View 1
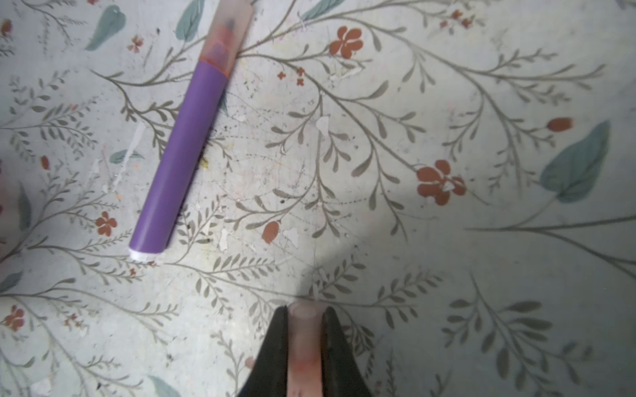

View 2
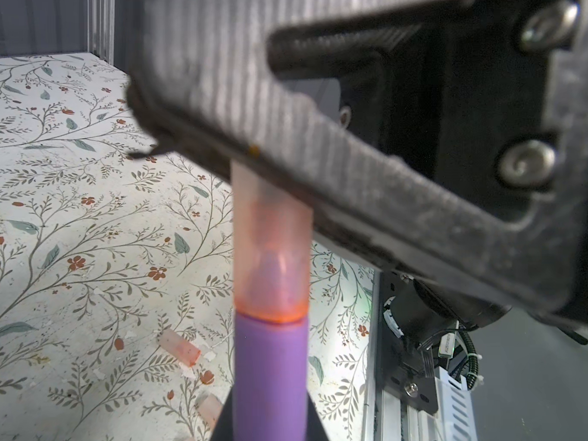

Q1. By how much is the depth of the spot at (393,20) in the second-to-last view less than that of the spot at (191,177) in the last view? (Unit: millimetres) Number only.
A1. 337

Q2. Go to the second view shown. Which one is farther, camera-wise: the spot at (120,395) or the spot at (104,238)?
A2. spot at (104,238)

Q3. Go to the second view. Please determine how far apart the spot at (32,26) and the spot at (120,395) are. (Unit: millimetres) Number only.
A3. 667

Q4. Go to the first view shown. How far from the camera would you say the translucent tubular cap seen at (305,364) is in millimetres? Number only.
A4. 64

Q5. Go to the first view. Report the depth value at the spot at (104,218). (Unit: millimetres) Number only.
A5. 131

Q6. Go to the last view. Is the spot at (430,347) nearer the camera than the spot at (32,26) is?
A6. yes

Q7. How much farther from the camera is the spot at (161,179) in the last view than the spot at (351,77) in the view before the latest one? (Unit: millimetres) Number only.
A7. 300

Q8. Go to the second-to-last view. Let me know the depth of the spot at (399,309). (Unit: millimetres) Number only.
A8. 97

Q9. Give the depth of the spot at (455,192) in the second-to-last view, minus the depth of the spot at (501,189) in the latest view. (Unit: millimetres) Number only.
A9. 36

